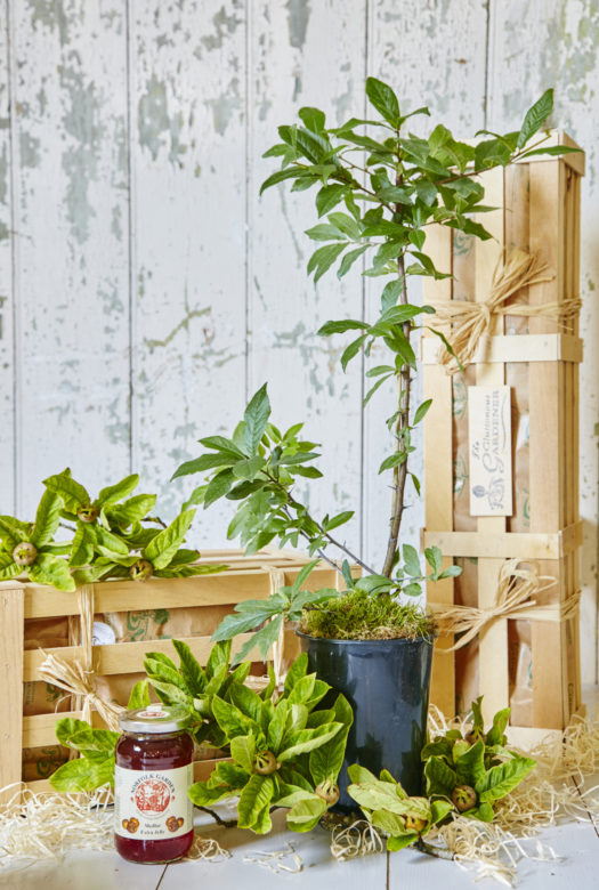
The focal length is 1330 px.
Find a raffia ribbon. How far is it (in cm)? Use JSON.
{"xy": [495, 306], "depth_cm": 137.5}
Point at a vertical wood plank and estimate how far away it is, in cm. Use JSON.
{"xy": [493, 524], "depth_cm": 139.1}
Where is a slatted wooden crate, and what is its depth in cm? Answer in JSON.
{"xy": [550, 435], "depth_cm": 137.3}
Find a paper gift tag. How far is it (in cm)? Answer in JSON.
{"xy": [490, 451], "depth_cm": 139.1}
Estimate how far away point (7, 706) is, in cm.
123.5
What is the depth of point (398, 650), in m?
1.206
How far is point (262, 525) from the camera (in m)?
1.240
